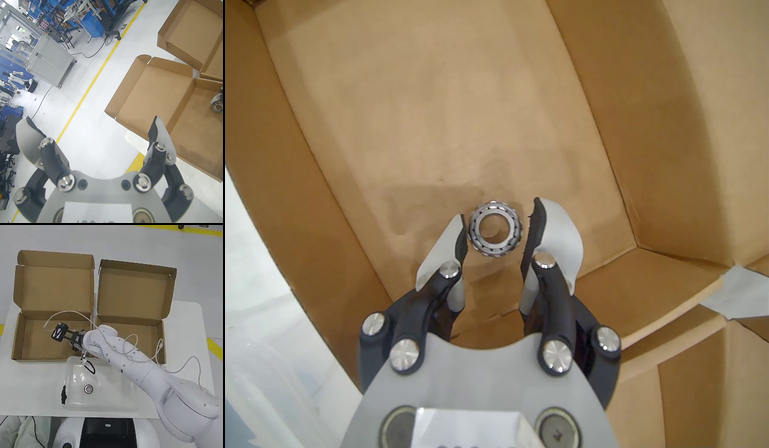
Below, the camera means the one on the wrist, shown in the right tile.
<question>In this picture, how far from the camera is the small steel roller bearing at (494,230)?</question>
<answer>0.152 metres</answer>
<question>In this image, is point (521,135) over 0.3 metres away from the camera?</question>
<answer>No</answer>
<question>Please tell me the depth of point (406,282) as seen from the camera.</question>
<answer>0.154 metres</answer>
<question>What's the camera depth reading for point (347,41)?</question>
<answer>0.129 metres</answer>
